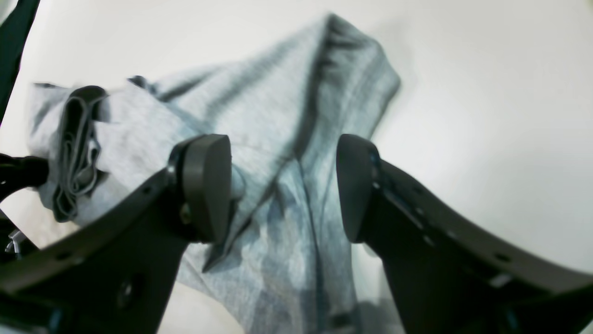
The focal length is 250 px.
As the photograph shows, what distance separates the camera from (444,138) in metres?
0.135

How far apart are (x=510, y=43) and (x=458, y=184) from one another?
78 millimetres

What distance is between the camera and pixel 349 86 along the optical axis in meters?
0.165

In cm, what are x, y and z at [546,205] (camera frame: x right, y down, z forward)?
(11.3, 1.7, 11.4)

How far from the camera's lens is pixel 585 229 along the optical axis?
0.351ft

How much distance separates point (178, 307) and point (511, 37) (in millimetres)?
294

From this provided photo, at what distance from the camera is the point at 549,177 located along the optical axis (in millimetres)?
115

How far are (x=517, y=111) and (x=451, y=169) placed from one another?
0.041 meters

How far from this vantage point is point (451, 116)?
136 mm

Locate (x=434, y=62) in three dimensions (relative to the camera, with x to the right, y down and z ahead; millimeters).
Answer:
(78, -60, 144)

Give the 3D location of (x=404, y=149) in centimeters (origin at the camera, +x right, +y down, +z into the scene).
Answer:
(6.1, -1.0, 14.4)

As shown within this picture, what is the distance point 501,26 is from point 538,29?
1.6 cm

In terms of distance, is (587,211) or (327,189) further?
(327,189)

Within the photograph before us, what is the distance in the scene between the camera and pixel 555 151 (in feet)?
0.377

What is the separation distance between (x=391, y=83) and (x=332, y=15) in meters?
0.068

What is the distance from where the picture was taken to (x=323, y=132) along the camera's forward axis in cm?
17.1

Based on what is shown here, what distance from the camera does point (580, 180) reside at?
11.0 cm

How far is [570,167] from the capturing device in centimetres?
11.2

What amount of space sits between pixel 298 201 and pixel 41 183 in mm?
401

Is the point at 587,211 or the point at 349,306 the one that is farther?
the point at 349,306
